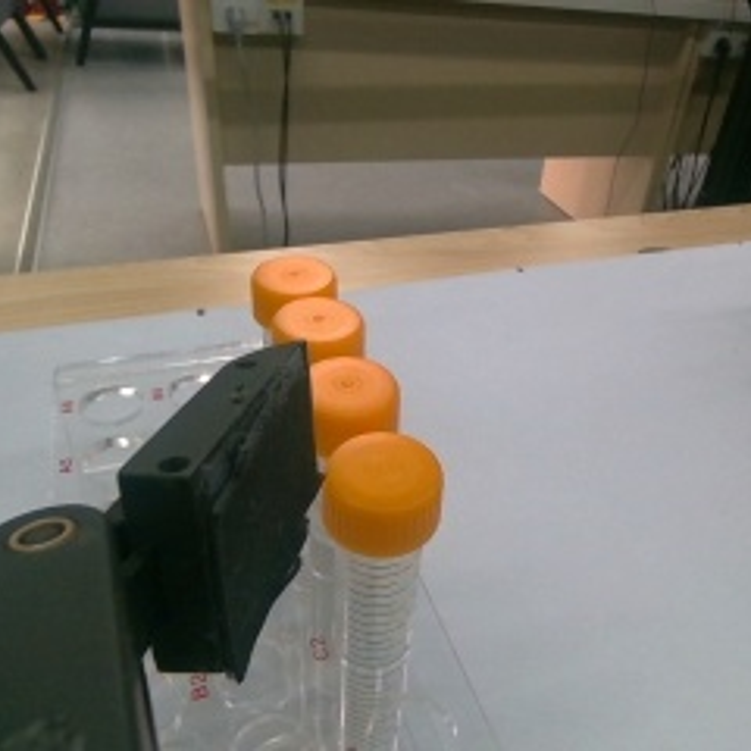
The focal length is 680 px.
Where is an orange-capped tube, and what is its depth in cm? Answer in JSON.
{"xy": [320, 320], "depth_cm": 15.3}
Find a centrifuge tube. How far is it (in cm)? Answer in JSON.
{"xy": [386, 474], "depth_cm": 11.7}
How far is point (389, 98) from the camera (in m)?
1.496
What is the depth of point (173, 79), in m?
3.121
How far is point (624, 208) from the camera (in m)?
1.908
